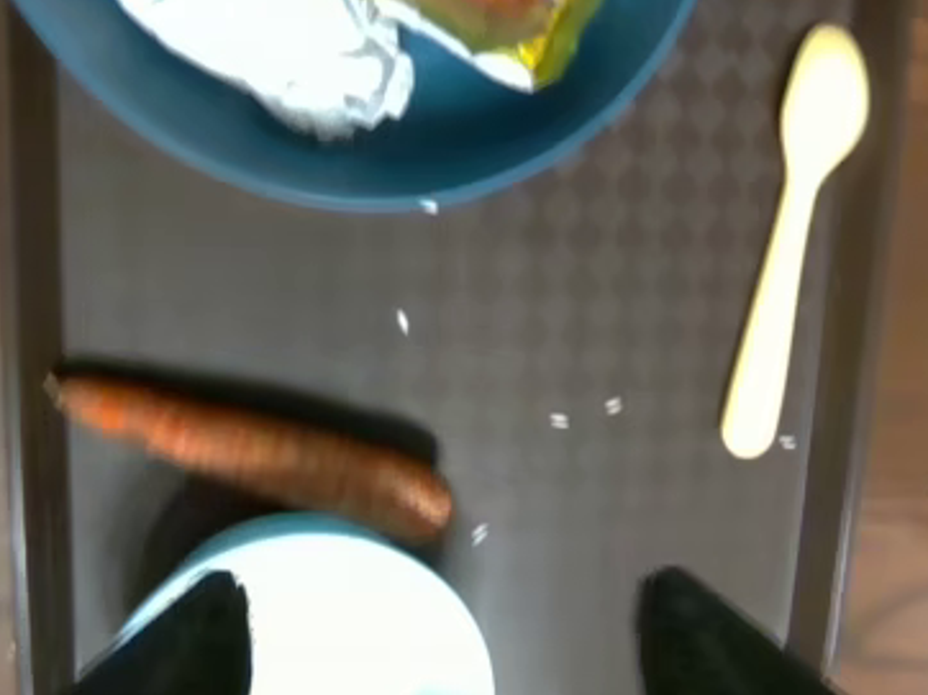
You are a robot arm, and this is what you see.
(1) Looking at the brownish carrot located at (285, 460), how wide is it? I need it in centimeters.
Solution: About 2.3 cm across.
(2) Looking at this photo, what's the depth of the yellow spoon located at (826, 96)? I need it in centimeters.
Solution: 29.9 cm.
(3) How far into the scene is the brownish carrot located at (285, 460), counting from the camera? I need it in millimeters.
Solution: Depth: 259 mm.
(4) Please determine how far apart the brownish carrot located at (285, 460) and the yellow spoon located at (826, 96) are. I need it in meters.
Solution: 0.228 m or so.
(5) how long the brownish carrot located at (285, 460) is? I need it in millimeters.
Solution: That's around 129 mm.
